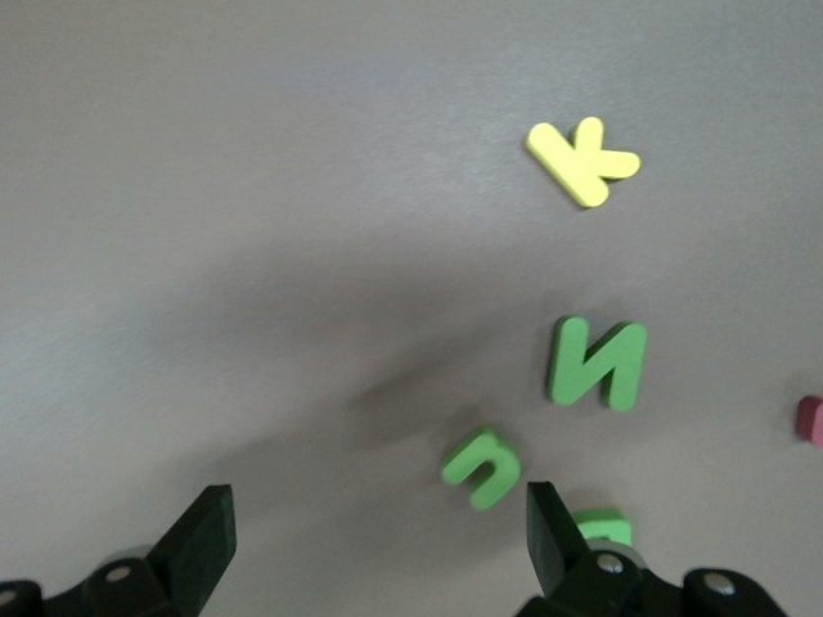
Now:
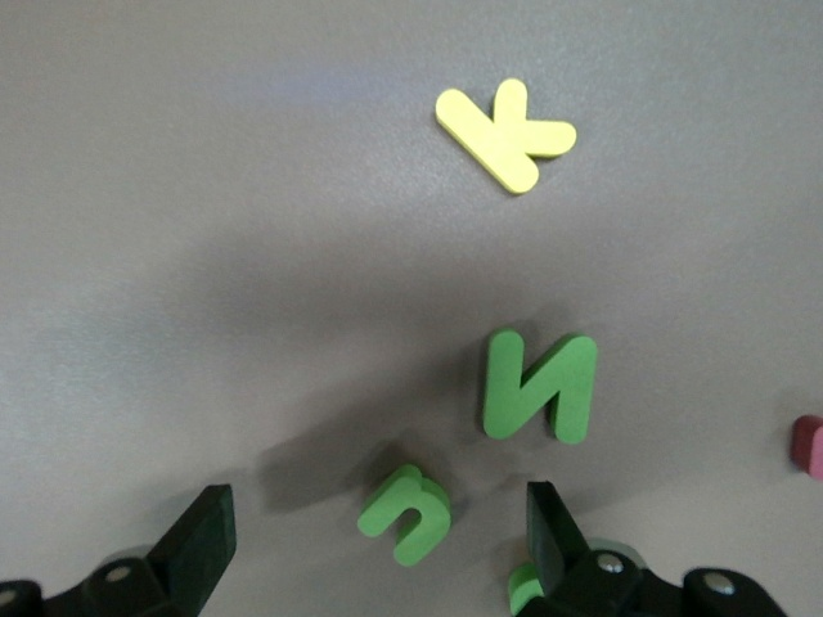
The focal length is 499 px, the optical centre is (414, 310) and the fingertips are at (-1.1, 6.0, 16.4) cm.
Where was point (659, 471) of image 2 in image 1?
[689, 437]
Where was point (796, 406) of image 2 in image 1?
[802, 388]
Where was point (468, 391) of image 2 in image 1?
[540, 365]
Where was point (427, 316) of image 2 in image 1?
[502, 304]
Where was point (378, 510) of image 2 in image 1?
[459, 463]
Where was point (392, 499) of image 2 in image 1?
[471, 454]
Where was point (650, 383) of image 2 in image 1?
[686, 364]
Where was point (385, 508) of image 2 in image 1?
[465, 461]
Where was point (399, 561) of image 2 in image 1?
[474, 505]
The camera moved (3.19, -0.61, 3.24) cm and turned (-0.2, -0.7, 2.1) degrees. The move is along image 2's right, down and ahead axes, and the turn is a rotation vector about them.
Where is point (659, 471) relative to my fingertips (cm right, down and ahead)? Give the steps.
In image 1: (689, 437)
Lens distortion: small
Corrected for the turn = (689, 437) rotated by (0.2, 0.7, -2.1) degrees = (701, 426)
Parallax in y = 426 - 471 = -45 px
Pixels from centre = 426 - 310 = 116 px
Depth = (focal length * move down - pixels from centre * move ahead) / parallax = (499 * (-0.61) - 116 * 3.24) / (-45) = (-304.39 - 375.84) / (-45) = -680.23 / (-45) = 15.1 cm
Right of the camera = (x - centre x) * depth / focal length = (659 - 414) * 15.1 / 499 = 7.4 cm
Down from the camera = (y - centre y) * depth / focal length = (471 - 310) * 15.1 / 499 = 4.9 cm
Offset = (right, down, depth) - fingertips = (7.4, 4.9, 15.1) - (-1.1, 6.0, 16.4) = (8.5, -1.1, -1.3) cm
Between the fingers? no
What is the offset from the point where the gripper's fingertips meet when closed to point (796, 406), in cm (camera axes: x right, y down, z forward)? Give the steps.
In image 1: (802, 388)
Lens distortion: small
Corrected for the turn = (802, 388) rotated by (0.2, 0.7, -2.1) degrees = (814, 372)
Parallax in y = 372 - 406 = -34 px
Pixels from centre = 372 - 310 = 62 px
Depth = (focal length * move down - pixels from centre * move ahead) / parallax = (499 * (-0.61) - 62 * 3.24) / (-34) = (-304.39 - 200.88) / (-34) = -505.27 / (-34) = 14.9 cm
Right of the camera: about 11.6 cm
Down from the camera: about 2.9 cm
Offset = (right, down, depth) - fingertips = (11.6, 2.9, 14.9) - (-1.1, 6.0, 16.4) = (12.7, -3.1, -1.5) cm
Between the fingers? no
